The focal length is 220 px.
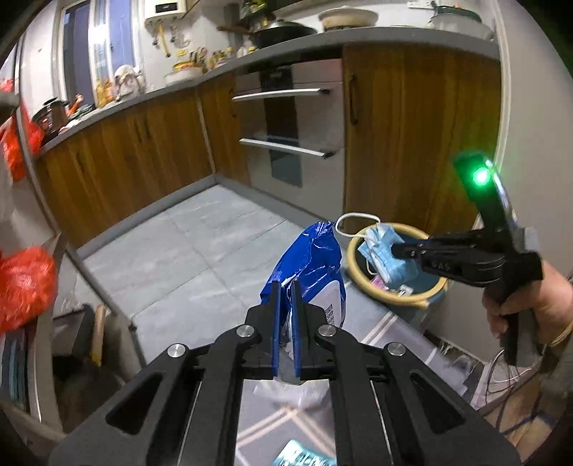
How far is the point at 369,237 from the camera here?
0.280 metres

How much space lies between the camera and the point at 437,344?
0.499 m

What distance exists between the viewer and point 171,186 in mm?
1317

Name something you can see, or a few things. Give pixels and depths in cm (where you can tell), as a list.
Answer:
- bin (361, 269)
- mask (383, 255): 25.6 cm

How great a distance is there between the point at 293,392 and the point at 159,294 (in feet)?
2.375

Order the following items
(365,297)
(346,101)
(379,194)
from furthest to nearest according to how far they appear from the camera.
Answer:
(379,194)
(346,101)
(365,297)

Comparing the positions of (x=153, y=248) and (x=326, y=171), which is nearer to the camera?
(x=326, y=171)

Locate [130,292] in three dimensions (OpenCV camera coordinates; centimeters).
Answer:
(-69.3, 26.0, 80.0)

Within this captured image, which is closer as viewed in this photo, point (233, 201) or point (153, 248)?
point (153, 248)

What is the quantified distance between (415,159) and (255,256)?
2.317 feet

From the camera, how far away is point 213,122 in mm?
1175

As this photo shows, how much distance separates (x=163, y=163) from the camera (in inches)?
47.78

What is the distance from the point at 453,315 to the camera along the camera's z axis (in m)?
0.454

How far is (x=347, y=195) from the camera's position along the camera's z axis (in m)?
0.727

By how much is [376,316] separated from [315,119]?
0.610 meters

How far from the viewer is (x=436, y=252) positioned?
0.511 feet

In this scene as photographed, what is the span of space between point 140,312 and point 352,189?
930 mm

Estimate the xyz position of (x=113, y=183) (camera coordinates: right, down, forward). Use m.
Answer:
(-1.033, -0.311, 1.019)
